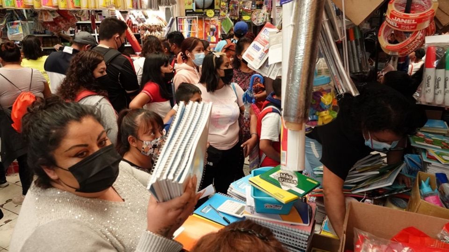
Operator: Is the spiral notebook at (182, 151) nearer to the camera than the sharpie marker at (440, 76), or the other way round?
Robot: The spiral notebook.
Operator: Grasp planning: width of the sharpie marker at (440, 76)?
Robot: Around 0.024m.
Operator: teleop here, will the turquoise plastic bin at (267, 199) fit between the pads at 0.3m open?
Robot: Yes.
Operator: What is the depth value of the turquoise plastic bin at (267, 199)?
Robot: Around 1.068m.
